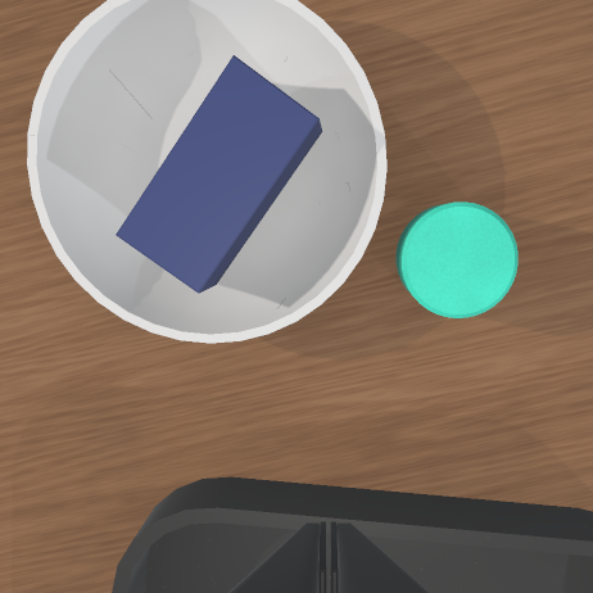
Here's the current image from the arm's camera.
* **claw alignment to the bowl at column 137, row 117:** left: 6.4 cm, up: 11.5 cm
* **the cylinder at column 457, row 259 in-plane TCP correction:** right: 4.1 cm, up: 6.9 cm
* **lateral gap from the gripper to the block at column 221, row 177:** left: 3.1 cm
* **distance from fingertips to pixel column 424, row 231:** 9.7 cm
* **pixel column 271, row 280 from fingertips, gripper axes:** left: 1.9 cm, up: 6.1 cm, forward: 6.5 cm
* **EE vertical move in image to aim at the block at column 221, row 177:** up
